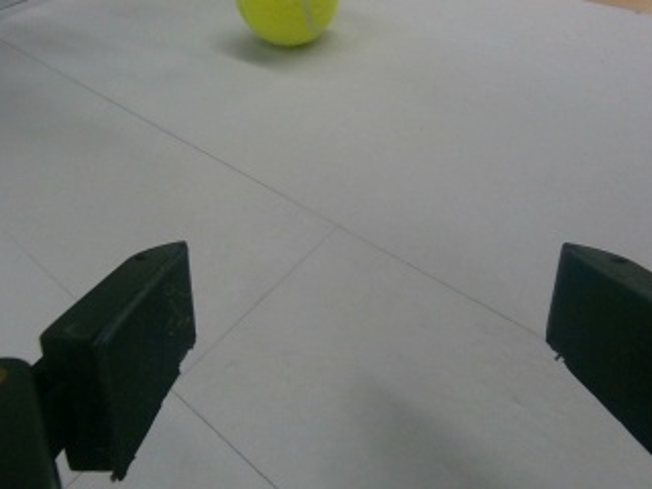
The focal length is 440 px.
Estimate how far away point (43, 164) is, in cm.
23.1
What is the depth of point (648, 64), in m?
0.28
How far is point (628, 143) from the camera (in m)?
0.23
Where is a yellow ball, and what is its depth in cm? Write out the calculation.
Position in the image: (290, 23)
Edges: (247, 23), (329, 23)
Size in pixels = 329 − 247 = 82 px
Real size ≈ 5.2 cm
Depth = focal length × real size / size in pixels = 440 × 5.2 / 82 = 27.9 cm
